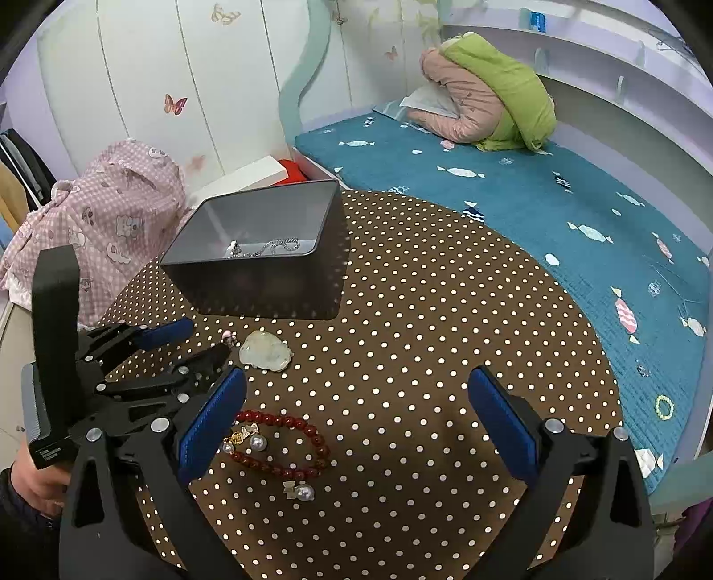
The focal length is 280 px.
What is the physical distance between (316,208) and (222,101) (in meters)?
1.300

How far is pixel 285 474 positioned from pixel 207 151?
148.6 centimetres

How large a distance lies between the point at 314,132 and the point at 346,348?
56.49 inches

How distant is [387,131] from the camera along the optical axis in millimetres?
1194

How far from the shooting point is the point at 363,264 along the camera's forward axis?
0.246 meters

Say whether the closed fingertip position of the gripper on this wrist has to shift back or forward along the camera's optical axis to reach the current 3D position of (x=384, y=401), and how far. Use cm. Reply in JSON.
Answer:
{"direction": "forward", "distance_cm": 3.7}

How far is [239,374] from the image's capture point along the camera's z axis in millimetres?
104

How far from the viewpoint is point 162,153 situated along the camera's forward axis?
82.6cm

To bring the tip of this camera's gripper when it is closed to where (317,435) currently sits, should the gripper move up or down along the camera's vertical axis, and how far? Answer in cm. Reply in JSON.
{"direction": "down", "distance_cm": 5.4}

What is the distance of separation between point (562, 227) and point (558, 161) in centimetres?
58.0

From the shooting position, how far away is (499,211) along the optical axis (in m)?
0.710

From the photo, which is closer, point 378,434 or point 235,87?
point 378,434

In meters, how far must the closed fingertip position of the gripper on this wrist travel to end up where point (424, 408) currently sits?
0.063

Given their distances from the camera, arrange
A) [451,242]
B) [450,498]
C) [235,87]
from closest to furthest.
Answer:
[450,498] < [451,242] < [235,87]

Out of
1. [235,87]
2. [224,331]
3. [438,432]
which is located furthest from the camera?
[235,87]

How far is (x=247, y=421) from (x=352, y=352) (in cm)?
9.1

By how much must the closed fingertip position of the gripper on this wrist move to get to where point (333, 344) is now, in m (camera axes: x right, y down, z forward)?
(-0.017, 0.002, 0.069)

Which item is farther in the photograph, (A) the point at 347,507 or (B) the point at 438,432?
(B) the point at 438,432

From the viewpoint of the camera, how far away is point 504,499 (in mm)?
109

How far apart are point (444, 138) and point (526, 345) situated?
121.3 centimetres

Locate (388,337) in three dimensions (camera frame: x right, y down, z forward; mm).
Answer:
(23, 34, 195)

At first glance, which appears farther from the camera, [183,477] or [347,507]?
[347,507]

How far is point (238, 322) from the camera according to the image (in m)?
0.222

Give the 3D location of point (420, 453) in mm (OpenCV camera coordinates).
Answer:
(39, 97, 140)

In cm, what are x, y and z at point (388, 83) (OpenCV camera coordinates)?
(19.8, -125.2, 131.3)

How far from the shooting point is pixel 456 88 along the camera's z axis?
35.05 inches

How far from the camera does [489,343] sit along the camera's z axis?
0.587ft
